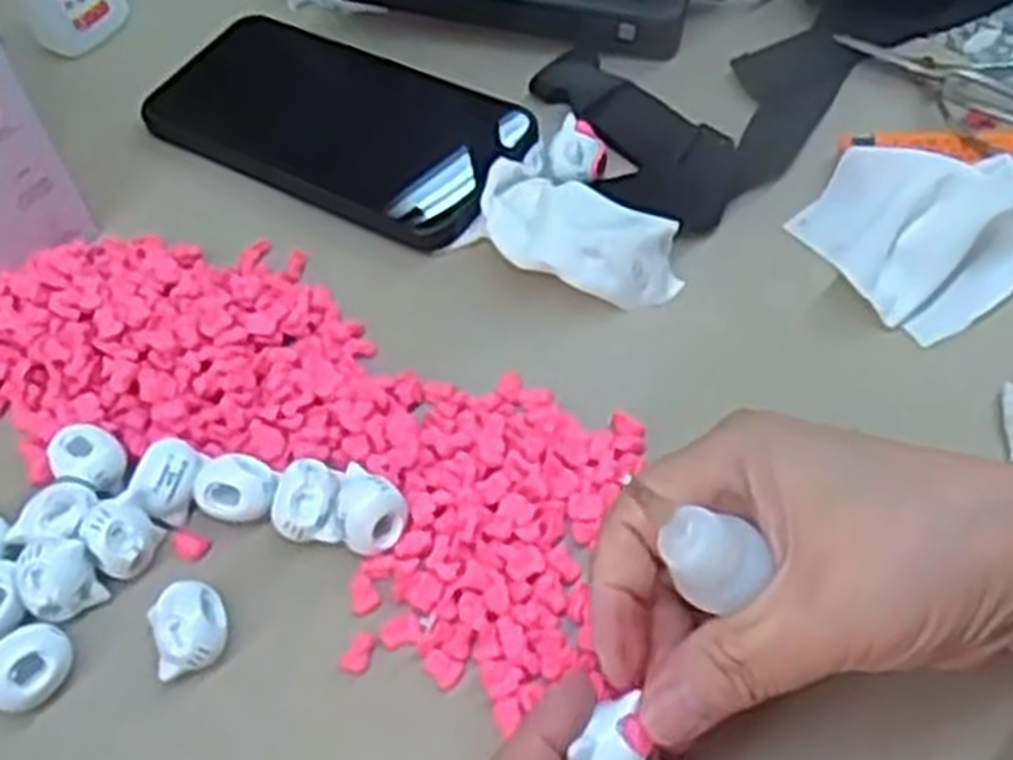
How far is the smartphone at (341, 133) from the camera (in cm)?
48.3
